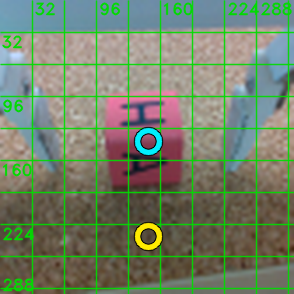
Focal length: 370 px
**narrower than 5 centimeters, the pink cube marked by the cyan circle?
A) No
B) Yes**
B)

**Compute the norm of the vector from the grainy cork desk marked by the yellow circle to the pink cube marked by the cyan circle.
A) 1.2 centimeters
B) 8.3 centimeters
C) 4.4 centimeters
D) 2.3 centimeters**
C)

